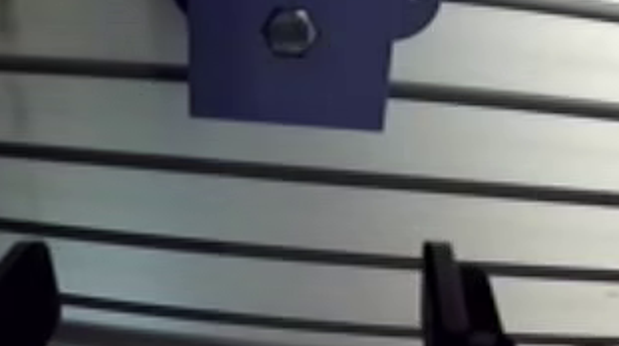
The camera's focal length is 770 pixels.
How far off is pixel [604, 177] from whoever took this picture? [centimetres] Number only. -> 36.8
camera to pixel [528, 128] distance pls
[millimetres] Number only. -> 358
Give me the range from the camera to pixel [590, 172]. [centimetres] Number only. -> 36.7
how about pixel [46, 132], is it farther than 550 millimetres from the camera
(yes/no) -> No
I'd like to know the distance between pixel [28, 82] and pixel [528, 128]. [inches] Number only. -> 9.8
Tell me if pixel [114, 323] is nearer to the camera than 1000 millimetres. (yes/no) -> Yes
